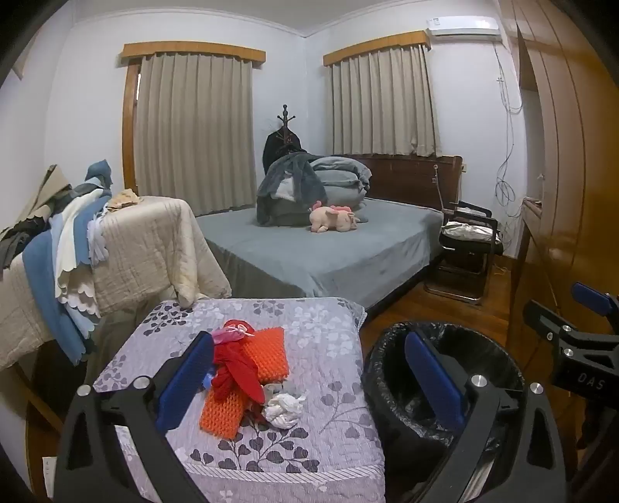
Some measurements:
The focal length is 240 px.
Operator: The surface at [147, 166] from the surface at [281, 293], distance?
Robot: 215.2 cm
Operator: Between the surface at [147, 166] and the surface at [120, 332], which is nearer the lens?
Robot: the surface at [120, 332]
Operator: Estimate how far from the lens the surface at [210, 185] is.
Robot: 248.5 cm
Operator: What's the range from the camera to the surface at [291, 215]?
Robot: 167.5 cm
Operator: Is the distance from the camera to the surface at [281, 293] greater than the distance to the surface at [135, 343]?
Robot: yes
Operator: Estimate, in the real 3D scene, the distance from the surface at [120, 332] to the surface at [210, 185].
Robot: 190.0 cm
